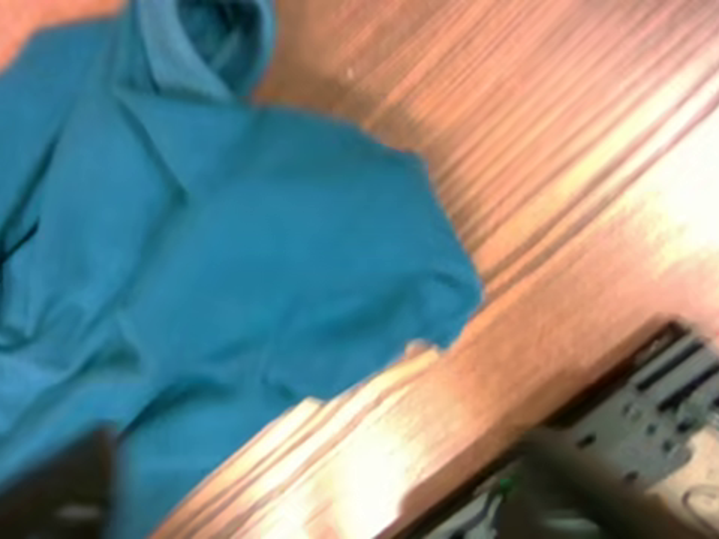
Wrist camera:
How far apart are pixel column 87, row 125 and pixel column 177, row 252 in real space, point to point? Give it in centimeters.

9.6 cm

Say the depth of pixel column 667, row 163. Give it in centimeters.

30.0 cm

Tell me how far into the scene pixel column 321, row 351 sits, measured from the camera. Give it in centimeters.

32.7 cm

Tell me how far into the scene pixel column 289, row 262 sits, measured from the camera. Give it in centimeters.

30.7 cm

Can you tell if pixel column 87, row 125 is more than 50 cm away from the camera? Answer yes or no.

no

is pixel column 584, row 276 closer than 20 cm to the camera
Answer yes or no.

no

